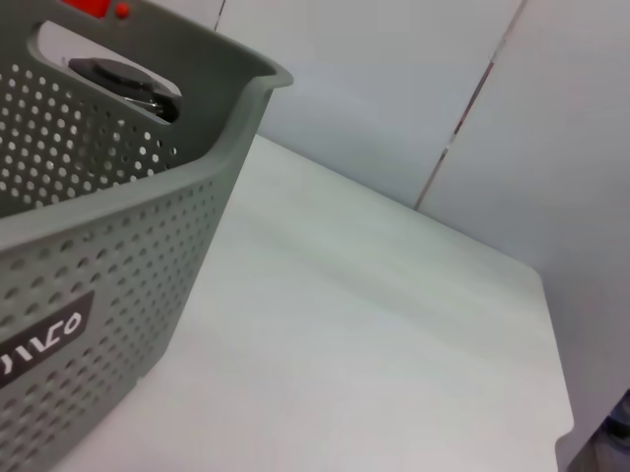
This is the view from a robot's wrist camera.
which is nearer, point <96, 446> or point <333, 394>
Answer: Point <96, 446>.
Determine the distance from point <159, 333> to point <271, 171>.
Answer: ~46.6 cm.
Now determine: point <271, 171> or point <59, 434>, which is farther from the camera?
Answer: Point <271, 171>.
